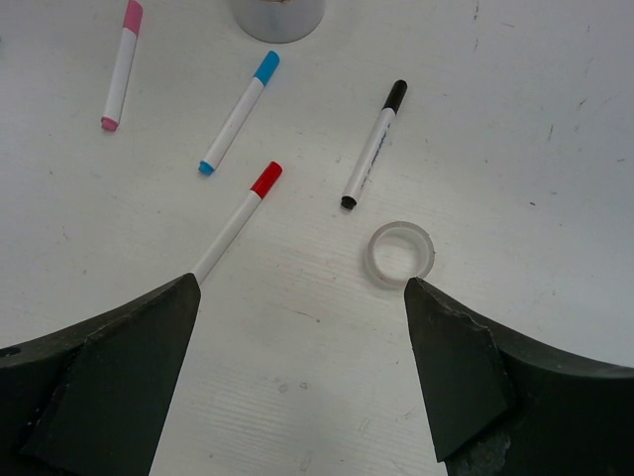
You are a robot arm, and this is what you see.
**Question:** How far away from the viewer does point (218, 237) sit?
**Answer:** Around 30.1 cm

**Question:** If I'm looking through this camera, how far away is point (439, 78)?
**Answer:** Around 34.1 cm

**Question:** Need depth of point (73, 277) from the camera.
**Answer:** Around 29.7 cm

